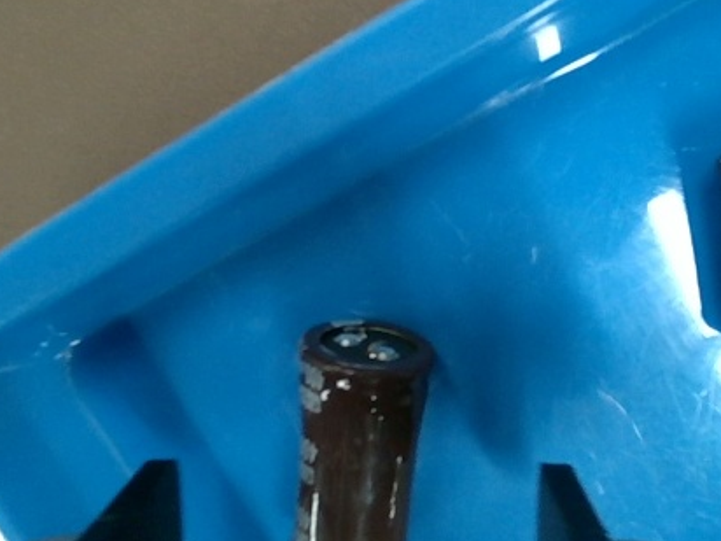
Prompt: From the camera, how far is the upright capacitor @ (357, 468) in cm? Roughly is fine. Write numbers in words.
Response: Fourteen centimetres.

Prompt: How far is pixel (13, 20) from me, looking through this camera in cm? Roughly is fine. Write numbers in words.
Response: Sixteen centimetres.

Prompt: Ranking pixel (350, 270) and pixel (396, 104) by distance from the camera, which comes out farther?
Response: Pixel (350, 270).

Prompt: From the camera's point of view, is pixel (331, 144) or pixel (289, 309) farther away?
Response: Pixel (289, 309).

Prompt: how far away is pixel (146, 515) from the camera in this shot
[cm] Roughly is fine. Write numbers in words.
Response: Fourteen centimetres.

